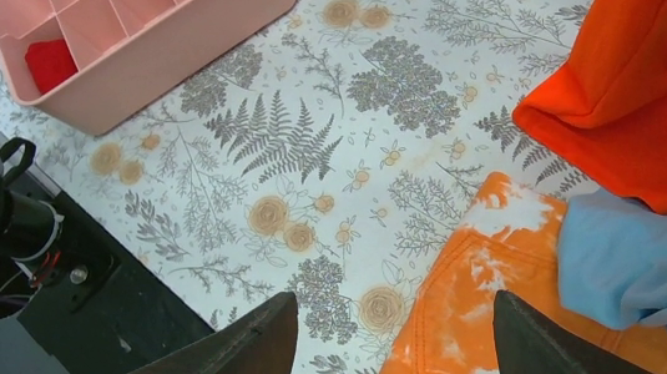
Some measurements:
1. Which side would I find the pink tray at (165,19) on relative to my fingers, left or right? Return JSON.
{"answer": "left"}
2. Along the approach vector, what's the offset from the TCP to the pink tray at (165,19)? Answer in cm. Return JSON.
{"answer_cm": 37.5}
